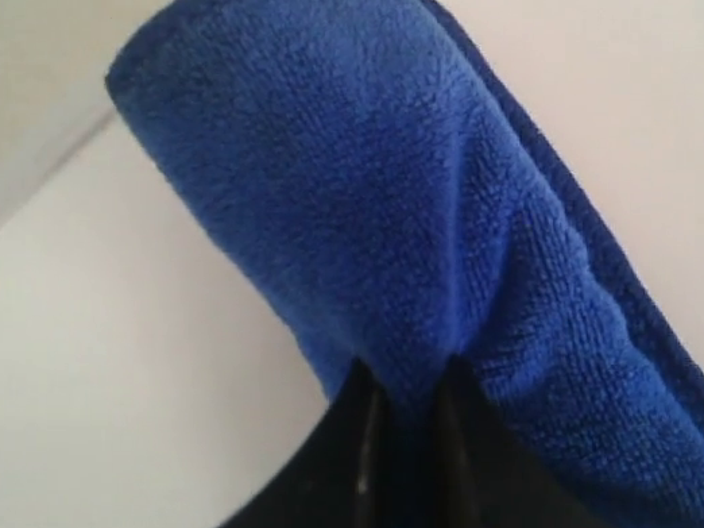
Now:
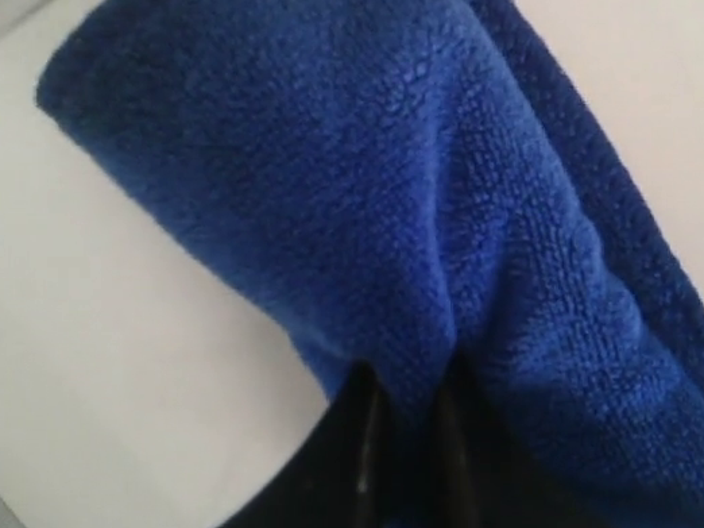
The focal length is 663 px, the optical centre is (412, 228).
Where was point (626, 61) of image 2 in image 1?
hidden
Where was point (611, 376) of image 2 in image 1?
moved
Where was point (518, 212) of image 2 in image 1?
moved
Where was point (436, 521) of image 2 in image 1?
on the gripper
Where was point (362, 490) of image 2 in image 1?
on the gripper
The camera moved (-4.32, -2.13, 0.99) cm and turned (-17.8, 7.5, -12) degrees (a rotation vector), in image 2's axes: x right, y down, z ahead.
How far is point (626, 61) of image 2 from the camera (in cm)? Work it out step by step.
Match in image 1: hidden, so can't triangulate
Depth ≈ 14.3 cm
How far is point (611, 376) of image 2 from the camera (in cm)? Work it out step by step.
Match in image 1: it moved, so can't triangulate
Depth ≈ 11.6 cm
